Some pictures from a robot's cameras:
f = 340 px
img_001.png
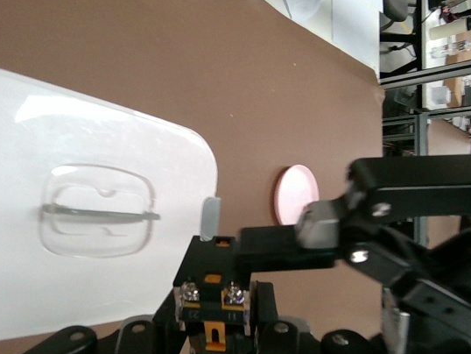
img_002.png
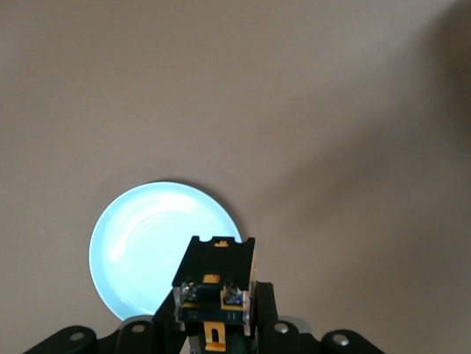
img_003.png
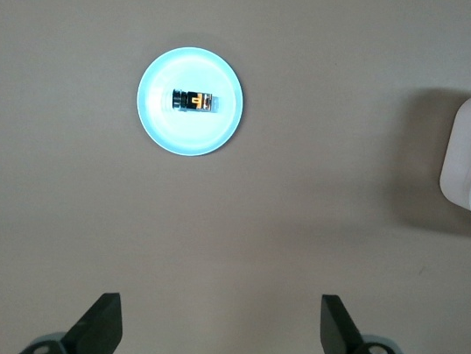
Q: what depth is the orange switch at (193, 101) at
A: Approximately 22.8 inches.
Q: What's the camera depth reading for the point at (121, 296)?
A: Approximately 26.5 inches.
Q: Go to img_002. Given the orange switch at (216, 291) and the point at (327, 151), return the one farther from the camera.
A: The point at (327, 151).
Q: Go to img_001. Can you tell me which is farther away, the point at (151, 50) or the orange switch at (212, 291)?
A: The point at (151, 50).
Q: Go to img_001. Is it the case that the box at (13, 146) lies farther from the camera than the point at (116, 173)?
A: No.
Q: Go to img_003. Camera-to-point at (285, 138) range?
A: Approximately 24.2 inches.
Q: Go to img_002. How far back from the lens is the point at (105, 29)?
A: Approximately 15.8 inches.
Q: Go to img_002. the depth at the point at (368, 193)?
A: Approximately 15.5 inches.
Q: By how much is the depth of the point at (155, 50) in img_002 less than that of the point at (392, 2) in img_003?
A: 7.0 inches.
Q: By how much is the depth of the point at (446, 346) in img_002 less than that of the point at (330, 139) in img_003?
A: 8.4 inches.
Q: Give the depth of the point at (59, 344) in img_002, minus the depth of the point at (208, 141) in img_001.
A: -22.3 inches.
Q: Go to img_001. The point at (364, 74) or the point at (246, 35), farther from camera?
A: The point at (364, 74).
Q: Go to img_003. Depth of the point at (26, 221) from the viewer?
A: Approximately 25.9 inches.
